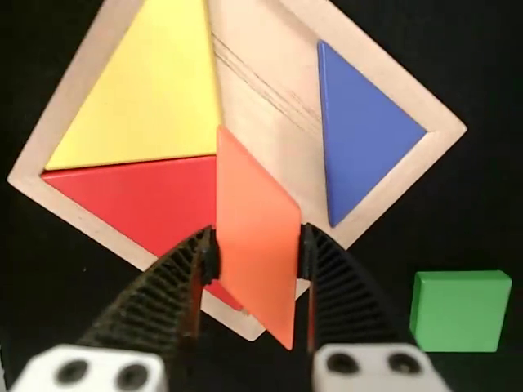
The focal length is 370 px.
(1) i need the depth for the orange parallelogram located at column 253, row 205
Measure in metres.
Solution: 0.123 m from the camera.
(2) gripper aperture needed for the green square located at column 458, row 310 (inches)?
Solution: 1.5 in
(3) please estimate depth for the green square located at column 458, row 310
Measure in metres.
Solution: It's 0.152 m away.
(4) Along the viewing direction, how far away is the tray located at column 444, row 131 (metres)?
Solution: That's 0.128 m.
